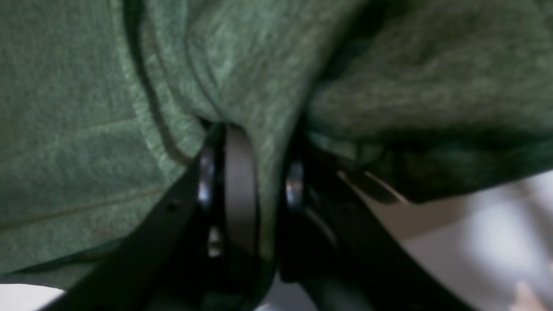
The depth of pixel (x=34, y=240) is 6 in.
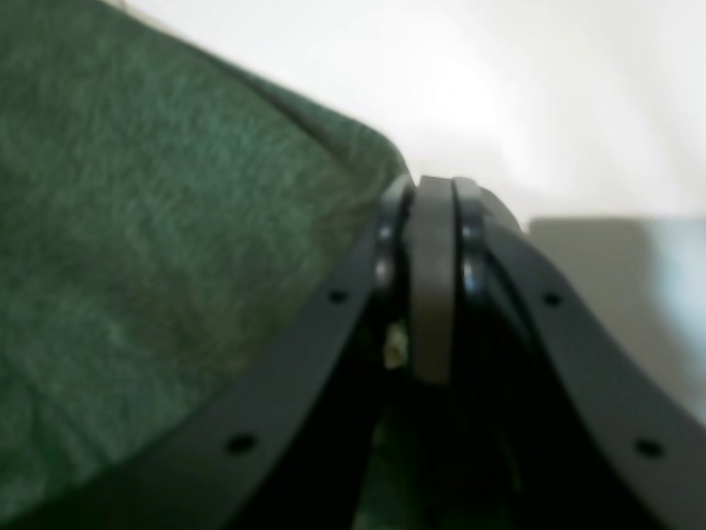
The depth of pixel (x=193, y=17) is 5 in.
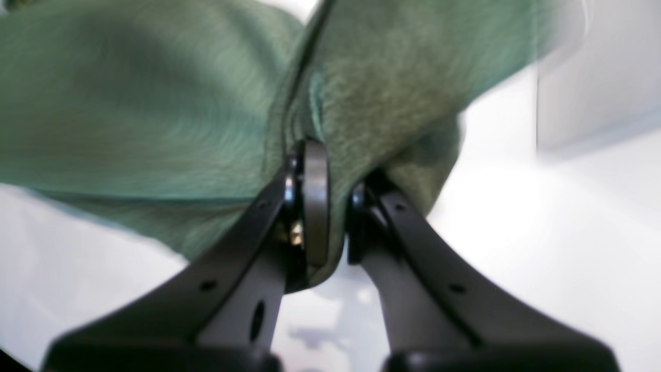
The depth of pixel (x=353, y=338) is 13 in.
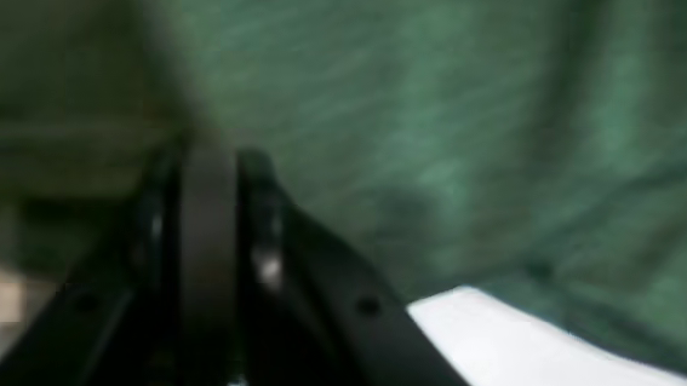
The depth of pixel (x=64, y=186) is 6 in.
